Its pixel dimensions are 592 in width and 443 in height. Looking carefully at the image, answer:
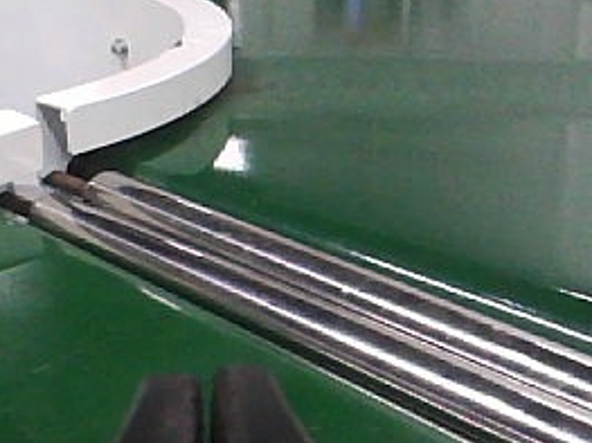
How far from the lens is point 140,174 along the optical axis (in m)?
0.70

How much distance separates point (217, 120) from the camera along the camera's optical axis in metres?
0.80

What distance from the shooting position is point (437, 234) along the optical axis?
0.61 m

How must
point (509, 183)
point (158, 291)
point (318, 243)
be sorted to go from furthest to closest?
point (509, 183) → point (318, 243) → point (158, 291)

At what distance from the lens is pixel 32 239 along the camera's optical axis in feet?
1.98

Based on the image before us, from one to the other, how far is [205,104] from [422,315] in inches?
14.05

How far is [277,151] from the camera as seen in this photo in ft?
2.42

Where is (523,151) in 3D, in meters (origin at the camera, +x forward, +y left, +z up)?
(0.734, -0.146, 0.045)

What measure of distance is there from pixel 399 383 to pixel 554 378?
0.210 ft

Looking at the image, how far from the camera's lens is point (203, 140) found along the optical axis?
760mm

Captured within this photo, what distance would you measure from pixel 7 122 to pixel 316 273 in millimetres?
225

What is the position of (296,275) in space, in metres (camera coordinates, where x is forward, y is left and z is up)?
(0.568, 0.000, -0.027)

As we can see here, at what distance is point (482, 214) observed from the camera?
0.64 meters

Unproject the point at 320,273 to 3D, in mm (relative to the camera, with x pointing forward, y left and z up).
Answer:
(570, -13, -26)

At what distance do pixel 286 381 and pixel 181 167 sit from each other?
0.27 metres

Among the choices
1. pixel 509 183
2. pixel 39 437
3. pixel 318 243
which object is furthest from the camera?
pixel 509 183

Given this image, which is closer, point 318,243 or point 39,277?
point 39,277

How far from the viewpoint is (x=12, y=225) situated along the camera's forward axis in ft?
2.03

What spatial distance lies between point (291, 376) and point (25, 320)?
0.438 ft

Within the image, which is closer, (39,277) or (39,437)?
(39,437)

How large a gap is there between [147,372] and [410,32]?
624 mm

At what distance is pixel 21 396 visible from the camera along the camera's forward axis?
18.09 inches
